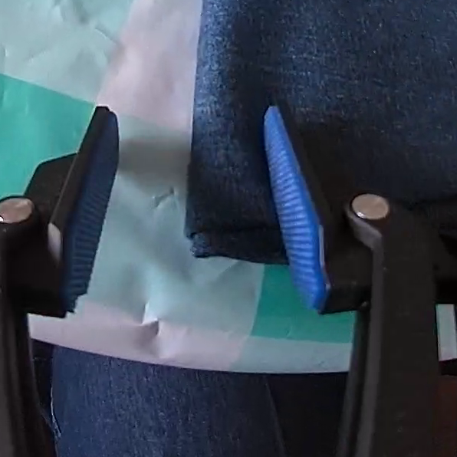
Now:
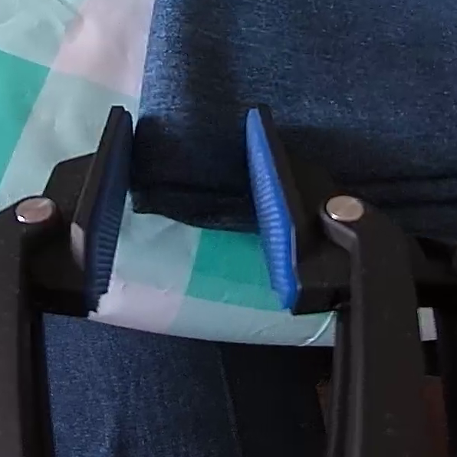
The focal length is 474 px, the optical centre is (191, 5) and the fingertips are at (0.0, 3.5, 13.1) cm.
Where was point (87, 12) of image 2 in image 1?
[128, 41]
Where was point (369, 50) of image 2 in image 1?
[418, 70]
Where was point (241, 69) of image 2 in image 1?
[293, 102]
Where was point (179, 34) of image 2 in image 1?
[231, 67]
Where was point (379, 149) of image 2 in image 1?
[436, 171]
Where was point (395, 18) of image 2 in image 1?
[441, 33]
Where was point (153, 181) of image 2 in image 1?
[215, 224]
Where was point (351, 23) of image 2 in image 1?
[400, 42]
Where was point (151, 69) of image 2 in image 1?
[203, 104]
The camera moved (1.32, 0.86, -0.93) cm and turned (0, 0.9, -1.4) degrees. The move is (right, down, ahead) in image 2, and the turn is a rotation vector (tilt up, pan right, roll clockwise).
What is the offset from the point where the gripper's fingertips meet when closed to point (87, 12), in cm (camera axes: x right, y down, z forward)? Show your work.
Match in image 1: (128, 41)
Lens distortion: small
With the camera's turn undone = (128, 41) rotated by (0, -0.9, 1.4) degrees = (120, 39)
Shift in x = 120 - 87 = 33 px
Pixels from centre = 120 - 191 = -71 px
Depth = (focal length * move right - pixels from centre * move ahead) / shift = (474 * 1.32 - (-71) * (-0.93)) / 33 = (625.68 - 66.03) / 33 = 559.65 / 33 = 17.0 cm
Right of the camera = (x - centre x) * depth / focal length = (87 - 191) * 17.0 / 474 = -3.7 cm
Down from the camera = (y - centre y) * depth / focal length = (12 - 5) * 17.0 / 474 = 0.3 cm
From the fingertips = (right, down, depth) - fingertips = (-3.7, 0.3, 17.0) - (0.0, 3.5, 13.1) = (-3.7, -3.2, 3.9) cm
Between the fingers? no
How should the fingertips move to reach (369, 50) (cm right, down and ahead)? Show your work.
Match in image 1: (418, 70)
Lens distortion: too large to triangulate
Depth ≈ 16.3 cm
Right of the camera ≈ 6.5 cm
Down from the camera ≈ 1.6 cm
From the fingertips = (right, down, depth) - fingertips = (6.5, 1.6, 16.3) - (0.0, 3.5, 13.1) = (6.5, -1.9, 3.2) cm
Between the fingers? no
